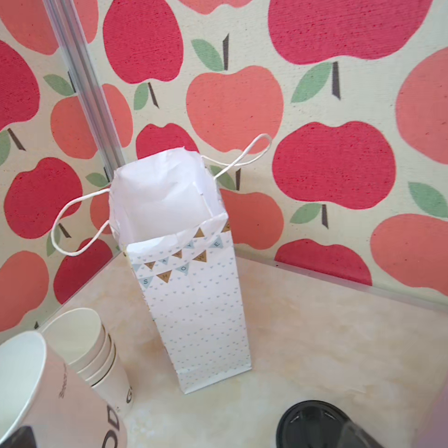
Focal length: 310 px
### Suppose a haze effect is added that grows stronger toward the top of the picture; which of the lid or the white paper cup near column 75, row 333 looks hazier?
the white paper cup

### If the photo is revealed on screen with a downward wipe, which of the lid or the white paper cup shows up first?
the white paper cup

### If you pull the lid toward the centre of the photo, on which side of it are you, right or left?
left

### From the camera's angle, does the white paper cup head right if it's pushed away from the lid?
no

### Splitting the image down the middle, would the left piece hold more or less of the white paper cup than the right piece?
more

